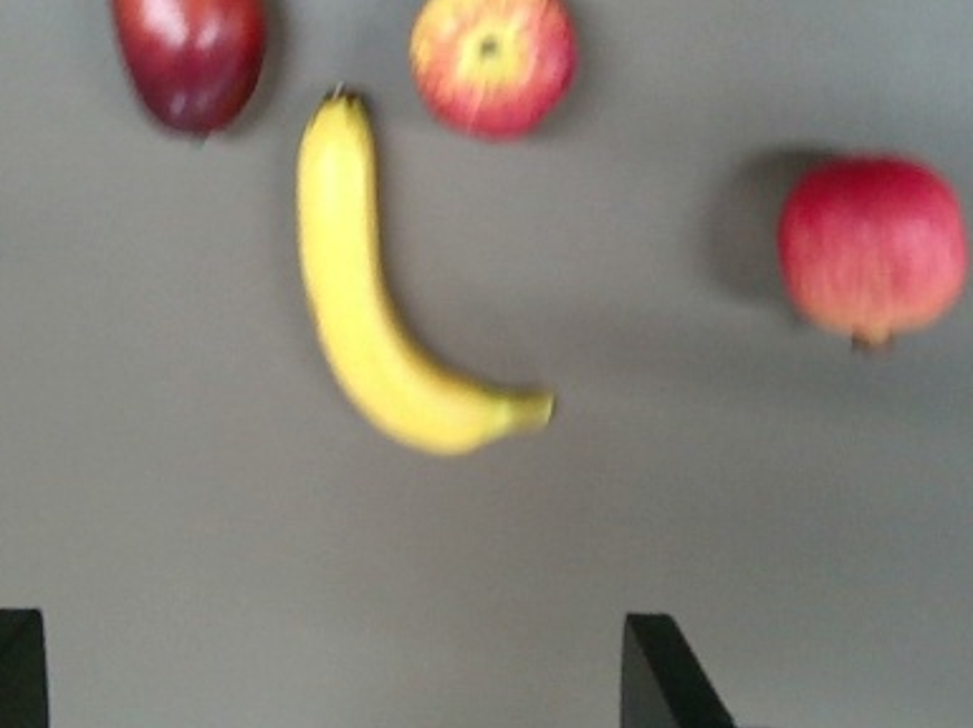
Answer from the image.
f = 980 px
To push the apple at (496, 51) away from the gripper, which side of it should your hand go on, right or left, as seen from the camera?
left
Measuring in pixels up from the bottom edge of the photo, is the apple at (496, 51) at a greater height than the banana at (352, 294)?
yes
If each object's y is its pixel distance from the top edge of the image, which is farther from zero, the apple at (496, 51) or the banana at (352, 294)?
the banana
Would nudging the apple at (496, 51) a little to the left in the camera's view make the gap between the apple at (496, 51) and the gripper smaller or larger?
smaller
